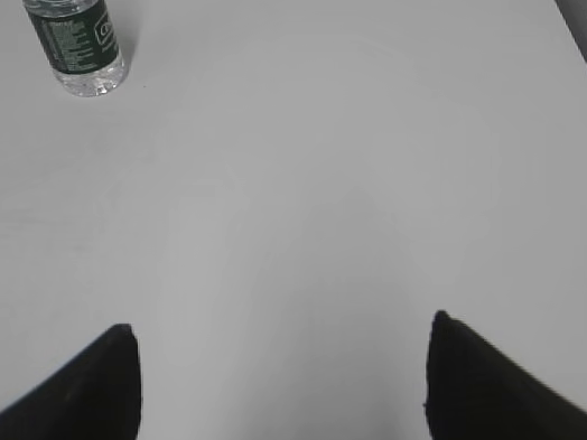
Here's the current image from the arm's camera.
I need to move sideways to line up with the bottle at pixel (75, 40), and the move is 15.7 centimetres to the left.
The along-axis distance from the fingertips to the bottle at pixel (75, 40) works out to 36.7 centimetres.
